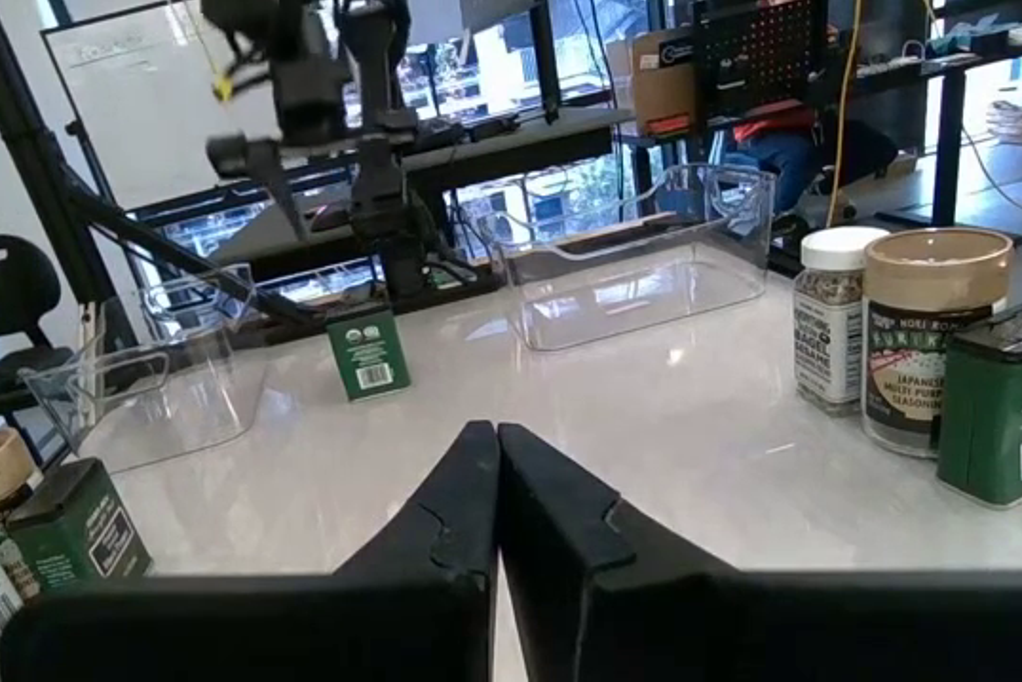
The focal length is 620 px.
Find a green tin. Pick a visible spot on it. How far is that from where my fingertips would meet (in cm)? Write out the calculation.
Where the fingertips would meet: at (496, 447), depth ≈ 10.9 cm
Green tin: at (990, 413), depth ≈ 27.2 cm
Ahead = object depth − fingertip depth = 27.2 − 10.9 = 16.3 cm
Right of the fingertips ≈ 23.7 cm
Down from the fingertips ≈ 1.3 cm
Distance = √(ahead² + right² + down²) = √(16.3² + 23.7² + 1.3²) = 28.8 cm
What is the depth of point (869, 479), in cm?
31.6
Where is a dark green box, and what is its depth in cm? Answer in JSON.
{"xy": [75, 532], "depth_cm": 32.0}
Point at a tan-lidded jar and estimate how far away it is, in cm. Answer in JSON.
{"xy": [935, 266], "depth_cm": 28.5}
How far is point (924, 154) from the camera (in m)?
2.597
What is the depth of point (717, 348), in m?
0.486
